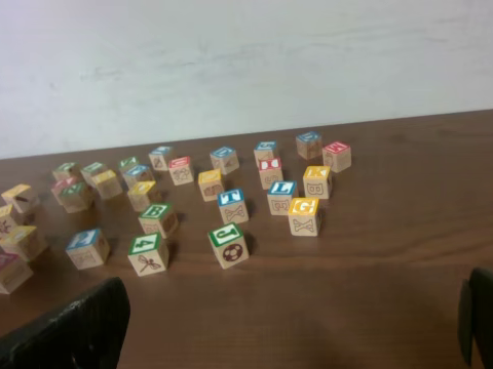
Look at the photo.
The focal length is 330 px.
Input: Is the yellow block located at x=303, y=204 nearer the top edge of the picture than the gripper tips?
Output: Yes
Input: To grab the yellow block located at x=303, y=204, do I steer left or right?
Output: Right
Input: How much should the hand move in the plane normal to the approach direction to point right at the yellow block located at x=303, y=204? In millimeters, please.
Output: Right: 13 mm; down: 98 mm
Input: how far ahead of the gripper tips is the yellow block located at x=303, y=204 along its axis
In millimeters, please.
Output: 244 mm
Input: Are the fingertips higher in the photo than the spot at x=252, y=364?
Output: Yes
